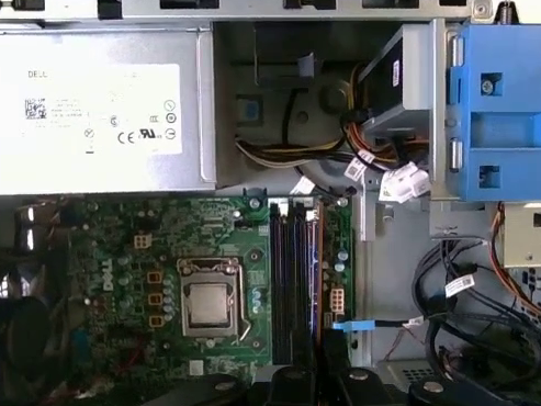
**Please tell me the depth of the fan at <8, 340> as seen from the camera.**
around 244 mm

**What's the camera's distance to the socket at <207, 307>?**
around 358 mm

**Given 300 mm, is the point at <265, 45> nearer the camera than that? (yes/no)**
yes

**Let me know the depth of the board at <150, 274>.**
around 356 mm

**Which of the point at <476, 262> or the point at <6, 183> is the shorter distance from the camera?**
the point at <6, 183>

**Please tell me the depth of the point at <47, 239> as seen from the camera.**
around 318 mm

**What's the z-distance of the point at <274, 227> from the camera?**
around 353 mm

